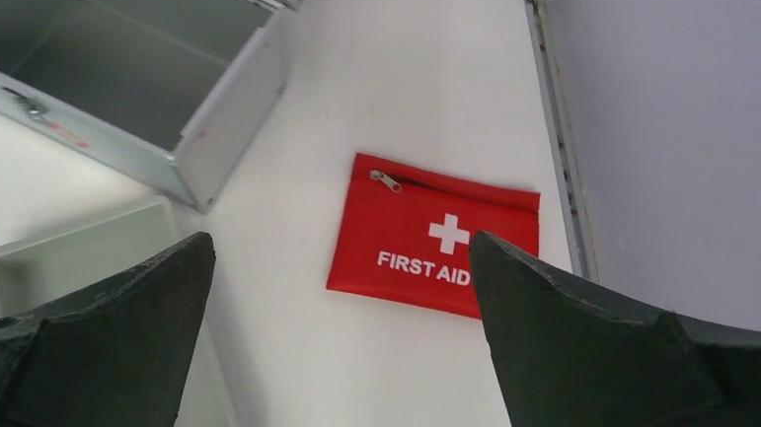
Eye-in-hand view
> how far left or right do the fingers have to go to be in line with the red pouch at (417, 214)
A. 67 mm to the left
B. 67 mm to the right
B. 67 mm to the right
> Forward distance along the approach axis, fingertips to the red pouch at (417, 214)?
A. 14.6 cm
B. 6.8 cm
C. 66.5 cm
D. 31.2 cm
A. 14.6 cm
